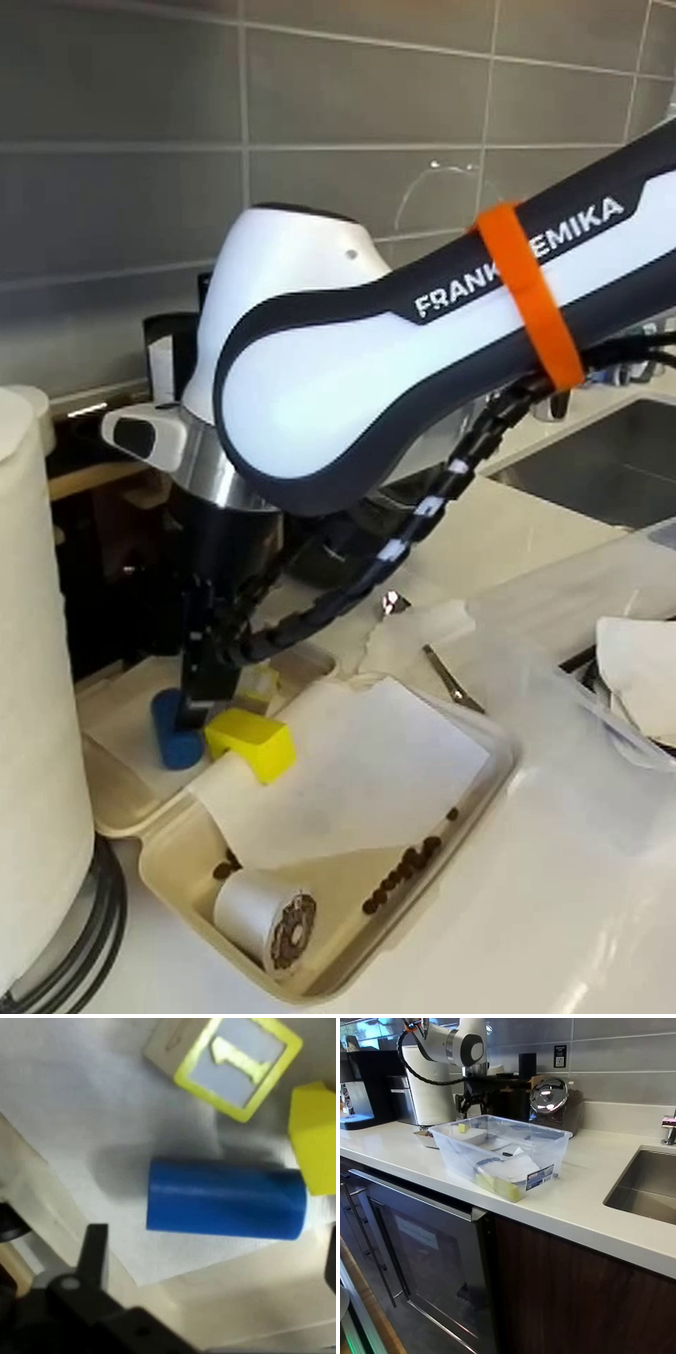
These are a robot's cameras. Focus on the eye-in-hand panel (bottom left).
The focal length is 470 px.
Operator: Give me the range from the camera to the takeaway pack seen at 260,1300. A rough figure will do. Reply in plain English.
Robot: Roughly 25 centimetres from the viewpoint.
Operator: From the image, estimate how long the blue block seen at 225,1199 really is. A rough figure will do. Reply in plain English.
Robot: My estimate is 6 centimetres.
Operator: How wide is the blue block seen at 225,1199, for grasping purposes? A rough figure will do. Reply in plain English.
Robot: Around 3 centimetres across.
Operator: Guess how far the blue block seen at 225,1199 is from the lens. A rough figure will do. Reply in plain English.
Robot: Its depth is about 18 centimetres.
